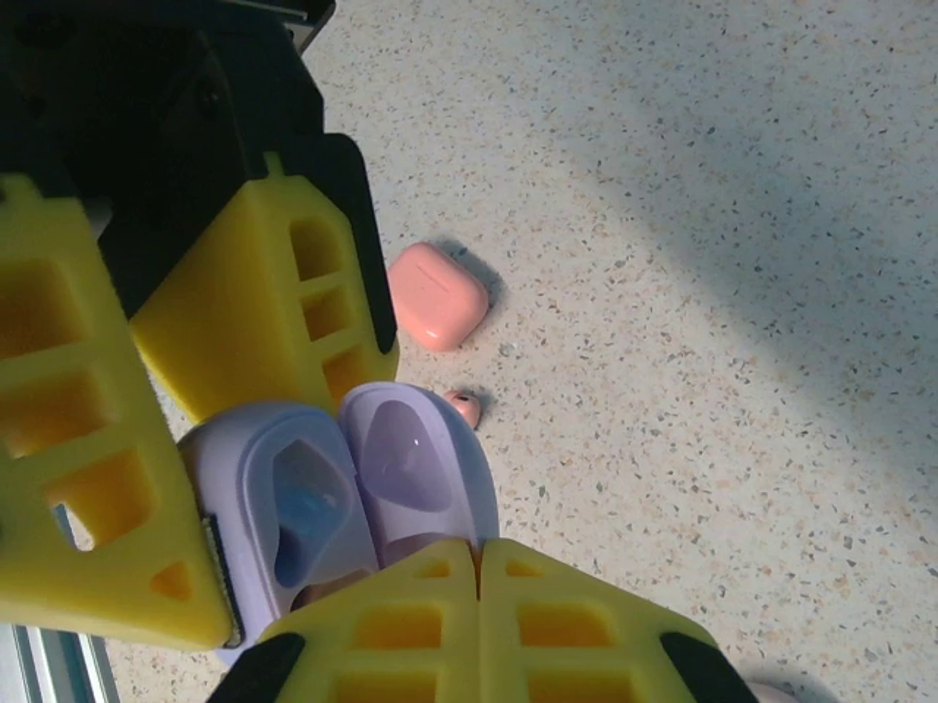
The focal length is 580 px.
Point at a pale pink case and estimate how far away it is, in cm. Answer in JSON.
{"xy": [441, 300], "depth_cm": 29.1}
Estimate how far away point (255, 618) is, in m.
0.08
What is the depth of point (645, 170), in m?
0.30
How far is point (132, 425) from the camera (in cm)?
6.9
